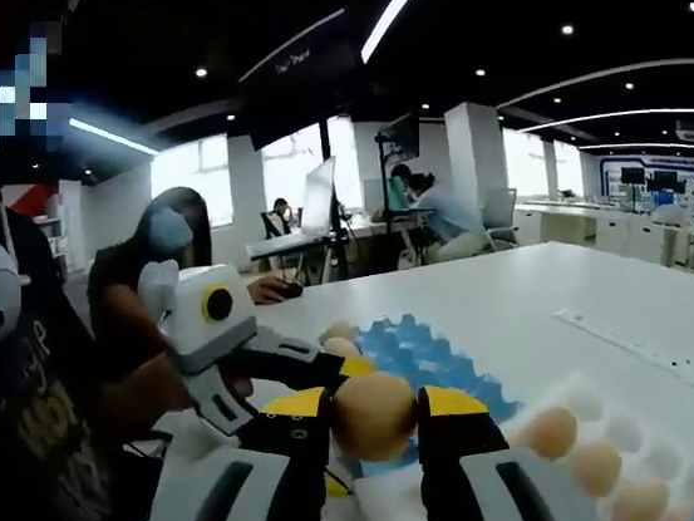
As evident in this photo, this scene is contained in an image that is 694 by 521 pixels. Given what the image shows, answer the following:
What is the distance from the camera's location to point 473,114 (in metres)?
3.504

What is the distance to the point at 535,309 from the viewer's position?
1.233 ft

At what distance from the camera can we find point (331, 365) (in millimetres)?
182

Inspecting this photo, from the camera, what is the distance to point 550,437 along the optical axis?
10.9 centimetres

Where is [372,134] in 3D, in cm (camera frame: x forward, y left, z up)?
(444.2, -41.7, 230.5)

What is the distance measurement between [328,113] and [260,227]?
395.1cm

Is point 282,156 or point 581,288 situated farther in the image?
point 282,156

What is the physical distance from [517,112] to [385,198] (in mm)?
4511

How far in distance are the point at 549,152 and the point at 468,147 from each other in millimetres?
3178

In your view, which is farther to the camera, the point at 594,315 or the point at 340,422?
the point at 594,315

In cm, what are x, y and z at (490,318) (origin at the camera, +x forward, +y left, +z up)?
(38.8, -23.8, -9.7)

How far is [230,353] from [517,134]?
6.419m

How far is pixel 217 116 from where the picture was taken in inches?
138.24

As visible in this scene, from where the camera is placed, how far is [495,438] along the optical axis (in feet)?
0.186

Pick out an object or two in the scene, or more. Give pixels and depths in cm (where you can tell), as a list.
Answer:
- white tray (610,435)
- thin strip (626,344)
- worktop (557,294): 40.6 cm
- egg (373,416): 9.1 cm

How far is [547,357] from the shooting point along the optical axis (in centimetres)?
24.9

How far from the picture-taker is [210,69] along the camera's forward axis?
221.8 cm

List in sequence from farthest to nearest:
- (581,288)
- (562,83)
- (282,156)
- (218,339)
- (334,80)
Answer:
(282,156) > (562,83) > (334,80) > (581,288) > (218,339)
